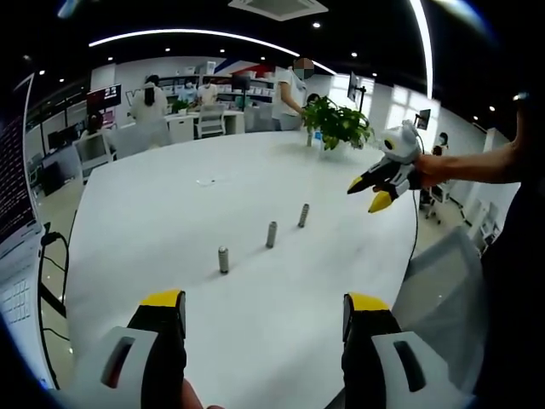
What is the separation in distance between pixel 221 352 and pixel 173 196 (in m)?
0.419

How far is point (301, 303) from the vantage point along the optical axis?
0.253 m

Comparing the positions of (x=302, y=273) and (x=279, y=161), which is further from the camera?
(x=279, y=161)

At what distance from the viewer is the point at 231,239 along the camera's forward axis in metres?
0.355

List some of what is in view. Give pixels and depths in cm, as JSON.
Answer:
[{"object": "potted plant", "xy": [340, 122], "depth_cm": 73.0}]

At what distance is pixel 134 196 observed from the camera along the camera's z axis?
1.454ft

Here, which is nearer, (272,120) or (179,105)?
(272,120)

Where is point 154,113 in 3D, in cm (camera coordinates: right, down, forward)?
(-145.3, -126.9, 171.0)

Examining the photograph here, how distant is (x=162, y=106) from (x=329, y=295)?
2.637 m

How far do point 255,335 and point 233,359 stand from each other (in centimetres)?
4.7

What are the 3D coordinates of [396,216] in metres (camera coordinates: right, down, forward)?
(0.440, 0.010, 0.505)

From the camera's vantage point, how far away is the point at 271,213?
442 millimetres

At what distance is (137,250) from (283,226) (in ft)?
1.067

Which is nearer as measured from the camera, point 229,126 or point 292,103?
point 292,103

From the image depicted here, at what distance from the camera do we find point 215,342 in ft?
0.616

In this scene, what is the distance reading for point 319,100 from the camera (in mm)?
789

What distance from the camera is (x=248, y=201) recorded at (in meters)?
0.474

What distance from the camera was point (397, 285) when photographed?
0.923 feet
